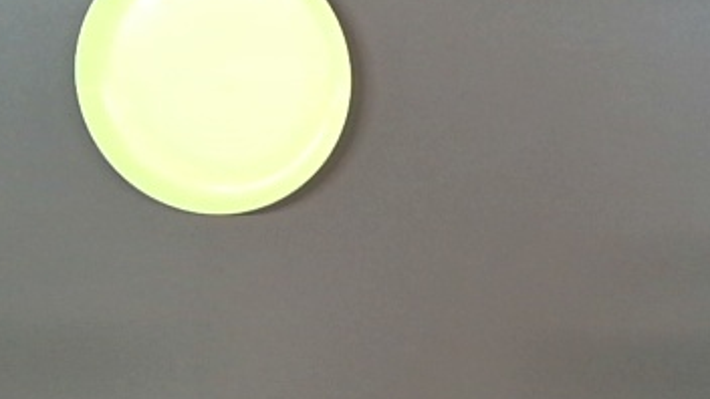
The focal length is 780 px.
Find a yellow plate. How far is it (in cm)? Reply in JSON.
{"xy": [214, 77], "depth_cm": 53.3}
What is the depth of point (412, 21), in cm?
53.2
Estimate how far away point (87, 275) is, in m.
0.561
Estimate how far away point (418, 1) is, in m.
0.529
